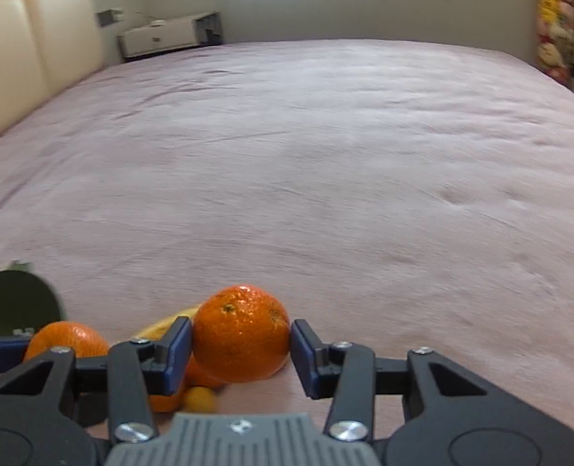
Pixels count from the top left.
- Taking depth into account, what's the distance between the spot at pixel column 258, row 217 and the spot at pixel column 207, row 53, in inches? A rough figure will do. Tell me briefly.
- Estimated: 47in.
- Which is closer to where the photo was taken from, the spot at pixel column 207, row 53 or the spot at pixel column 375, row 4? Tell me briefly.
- Going with the spot at pixel column 207, row 53.
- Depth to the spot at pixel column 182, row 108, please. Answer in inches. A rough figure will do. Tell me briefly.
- It's roughly 33in from the lens.
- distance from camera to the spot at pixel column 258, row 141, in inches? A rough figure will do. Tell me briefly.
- 25in or so.
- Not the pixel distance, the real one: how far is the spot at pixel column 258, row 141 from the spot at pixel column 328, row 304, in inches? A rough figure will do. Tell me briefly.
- Roughly 15in.
